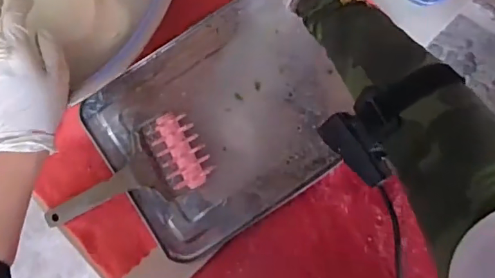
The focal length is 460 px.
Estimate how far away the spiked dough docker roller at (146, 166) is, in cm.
52.9
